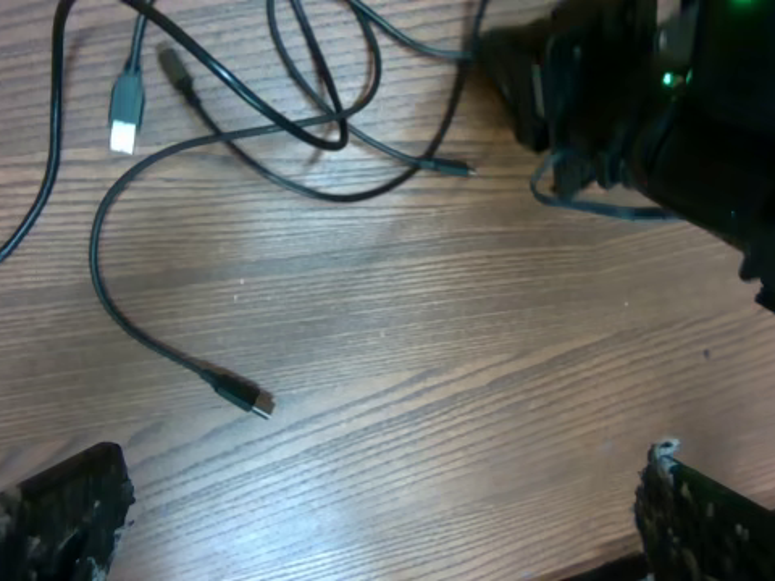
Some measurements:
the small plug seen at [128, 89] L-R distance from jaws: left 0.144 m
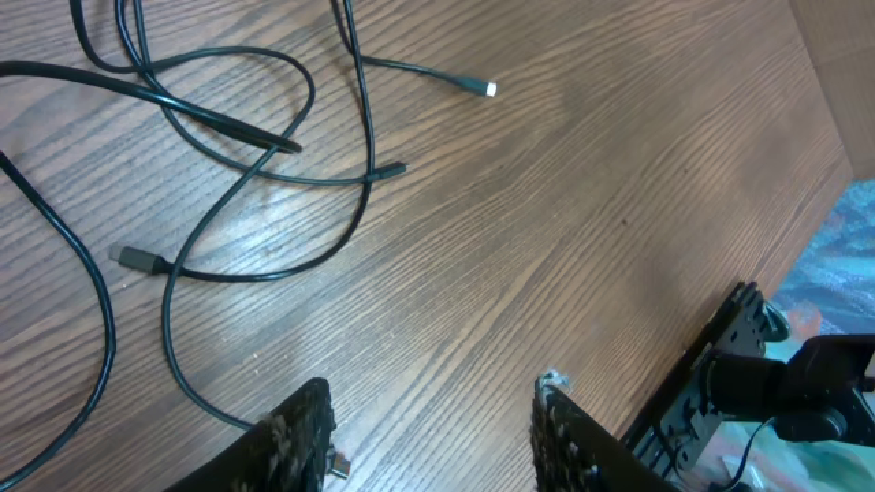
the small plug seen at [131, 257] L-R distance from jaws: left 0.184 m
